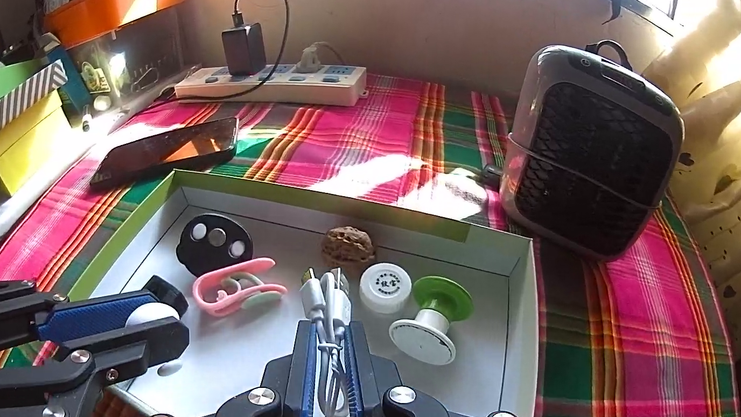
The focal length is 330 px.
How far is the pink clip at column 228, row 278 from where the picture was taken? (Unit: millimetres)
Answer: 177 millimetres.
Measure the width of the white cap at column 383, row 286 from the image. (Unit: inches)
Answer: 1.0 inches.
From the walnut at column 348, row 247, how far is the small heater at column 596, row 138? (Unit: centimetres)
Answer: 16.3 centimetres.
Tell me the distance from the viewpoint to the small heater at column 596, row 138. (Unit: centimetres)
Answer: 13.6 centimetres.
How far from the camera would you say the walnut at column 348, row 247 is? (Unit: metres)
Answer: 0.176 metres.
